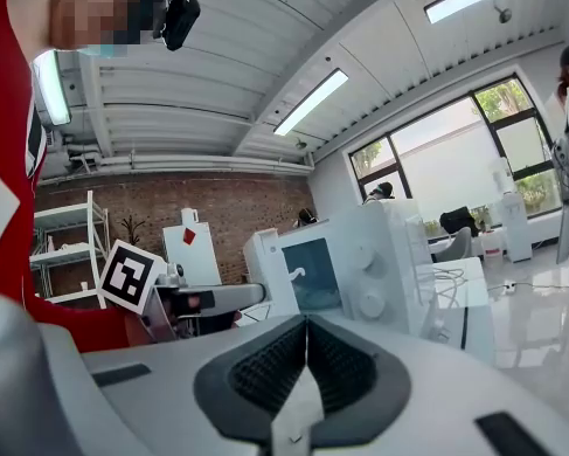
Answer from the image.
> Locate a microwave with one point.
(341, 266)
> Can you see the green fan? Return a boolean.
false
